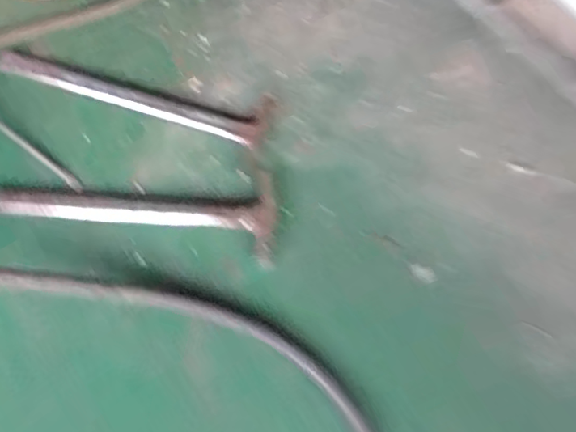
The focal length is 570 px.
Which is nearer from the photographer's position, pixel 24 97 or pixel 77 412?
pixel 77 412

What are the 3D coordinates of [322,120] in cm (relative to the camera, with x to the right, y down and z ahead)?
(3.9, -11.0, 65.0)

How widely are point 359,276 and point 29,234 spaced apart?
360mm

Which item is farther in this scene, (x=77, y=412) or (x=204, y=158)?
(x=204, y=158)

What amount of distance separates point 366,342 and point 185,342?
19.3 centimetres

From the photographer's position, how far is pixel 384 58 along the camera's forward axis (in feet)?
2.208

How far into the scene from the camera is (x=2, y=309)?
0.567m

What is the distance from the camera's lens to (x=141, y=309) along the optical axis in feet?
1.898

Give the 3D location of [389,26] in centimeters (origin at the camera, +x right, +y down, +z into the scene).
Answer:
(12.0, -22.5, 67.8)

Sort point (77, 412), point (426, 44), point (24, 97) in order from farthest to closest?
point (426, 44)
point (24, 97)
point (77, 412)

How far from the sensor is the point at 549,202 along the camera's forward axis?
630 millimetres

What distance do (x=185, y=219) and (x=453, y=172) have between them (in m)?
0.305

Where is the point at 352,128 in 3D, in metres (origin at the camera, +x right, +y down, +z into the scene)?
(0.073, -0.101, 0.652)

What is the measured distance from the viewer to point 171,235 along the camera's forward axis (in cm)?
59.7

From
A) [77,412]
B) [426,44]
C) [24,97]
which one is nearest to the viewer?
[77,412]

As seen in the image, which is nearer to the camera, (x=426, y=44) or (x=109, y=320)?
(x=109, y=320)

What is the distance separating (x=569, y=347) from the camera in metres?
0.611

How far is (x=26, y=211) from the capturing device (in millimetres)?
578

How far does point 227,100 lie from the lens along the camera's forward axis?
648 mm

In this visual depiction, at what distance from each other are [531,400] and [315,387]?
0.229 m

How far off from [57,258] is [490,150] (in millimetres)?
500

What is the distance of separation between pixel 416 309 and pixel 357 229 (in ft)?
0.348

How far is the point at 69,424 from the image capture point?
55.4cm
